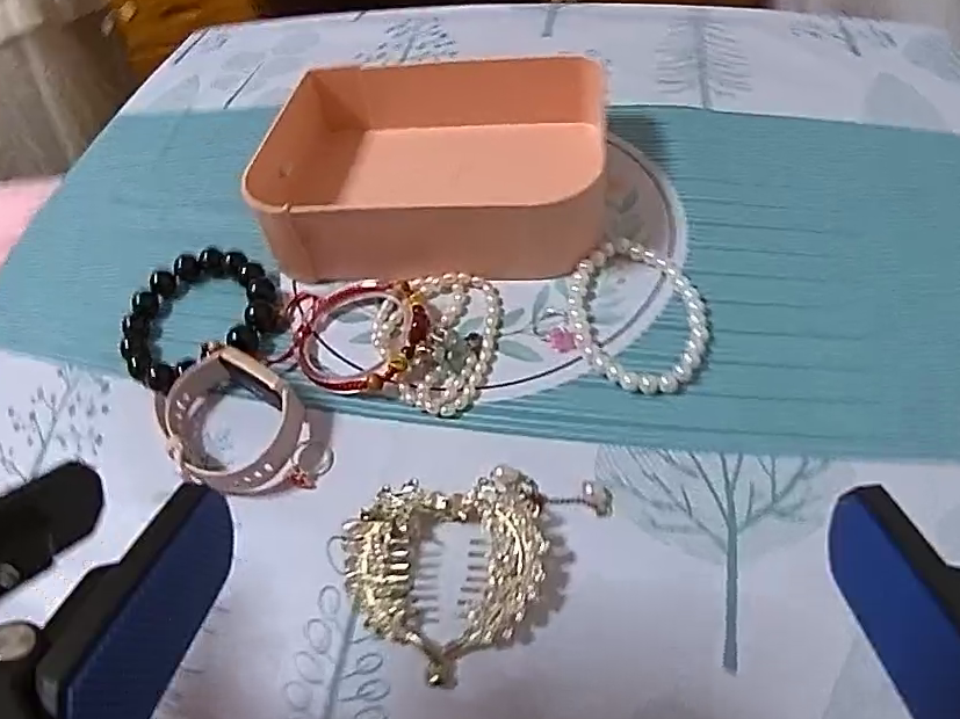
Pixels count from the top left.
<question>From this photo, how wide is the pink tray seen at (x=383, y=172) in m? A rough figure will do.</question>
<answer>~0.19 meters.</answer>
<question>Which has the larger depth value, the gold rhinestone hair comb seen at (x=383, y=538) or the pink tray seen at (x=383, y=172)?</question>
<answer>The pink tray.</answer>
